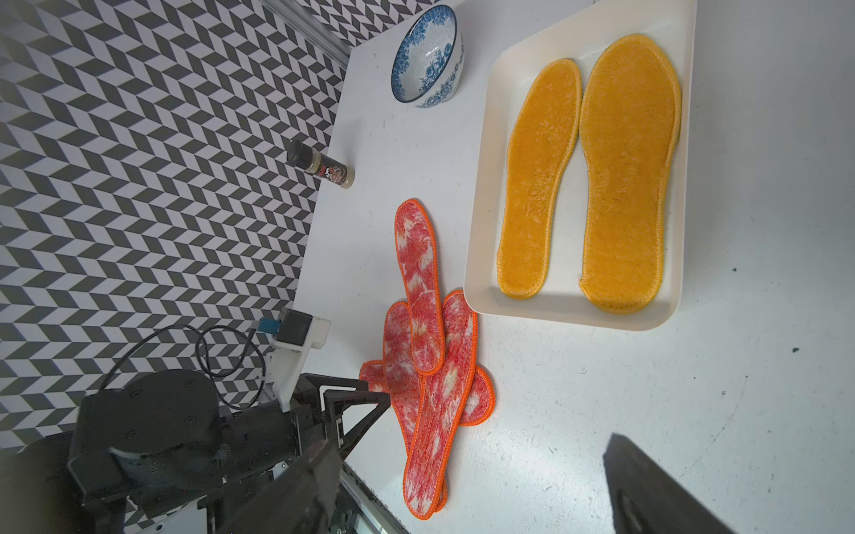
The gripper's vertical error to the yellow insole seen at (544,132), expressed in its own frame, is 3.0 inches up.
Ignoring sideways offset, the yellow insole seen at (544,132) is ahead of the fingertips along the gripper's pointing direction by 11.0 inches.
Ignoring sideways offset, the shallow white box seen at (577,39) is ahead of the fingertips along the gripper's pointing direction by 11.9 inches.
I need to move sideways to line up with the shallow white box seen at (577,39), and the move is 5.0 inches right.
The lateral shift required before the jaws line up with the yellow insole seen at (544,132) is 3.9 inches right.
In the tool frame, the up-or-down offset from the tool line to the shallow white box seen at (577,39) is 6.1 inches up.
